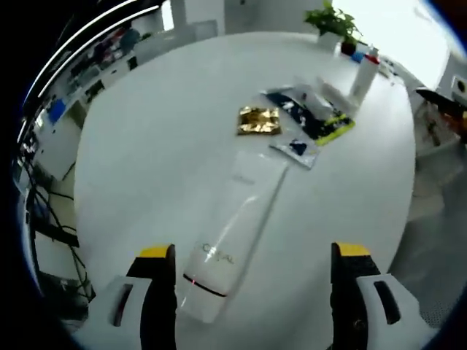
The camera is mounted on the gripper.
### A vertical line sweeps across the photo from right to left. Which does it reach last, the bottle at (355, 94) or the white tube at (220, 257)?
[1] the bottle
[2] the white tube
2

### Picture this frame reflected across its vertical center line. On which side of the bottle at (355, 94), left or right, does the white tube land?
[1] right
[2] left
1

